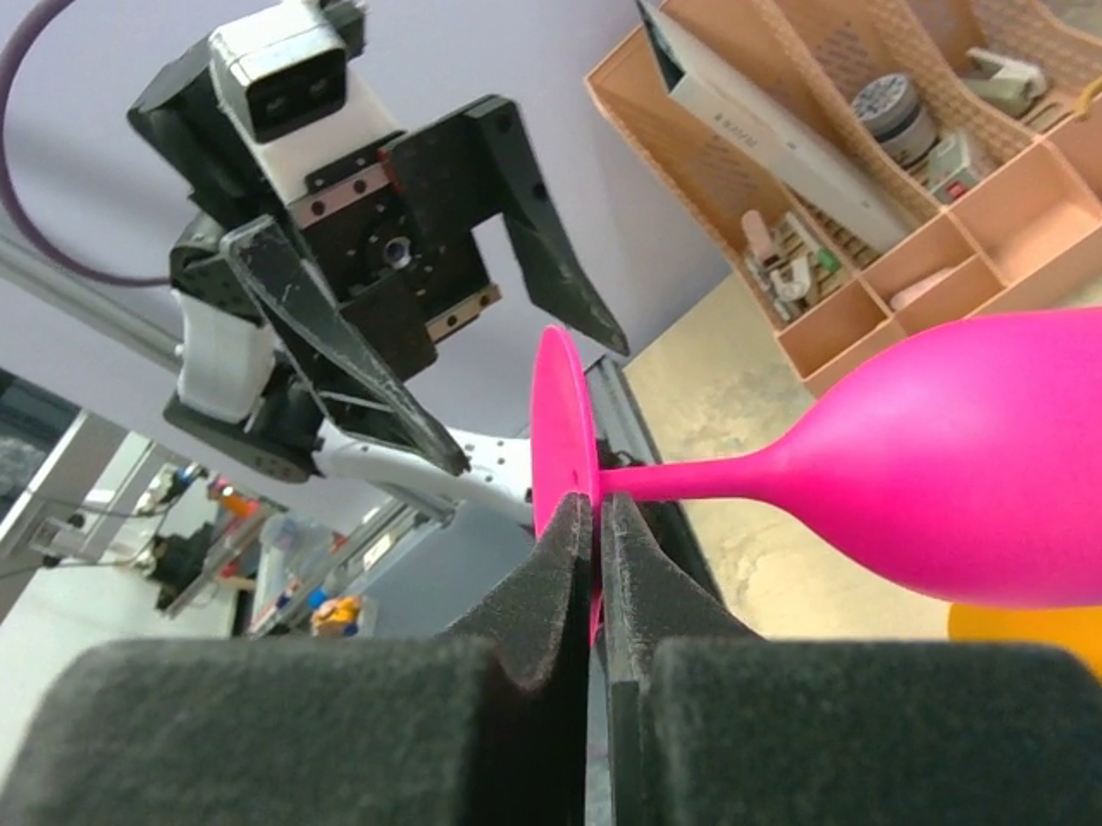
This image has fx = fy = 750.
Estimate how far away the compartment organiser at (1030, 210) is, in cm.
57.2
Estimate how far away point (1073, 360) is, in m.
0.16
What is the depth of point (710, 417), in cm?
76.8
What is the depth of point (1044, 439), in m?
0.16
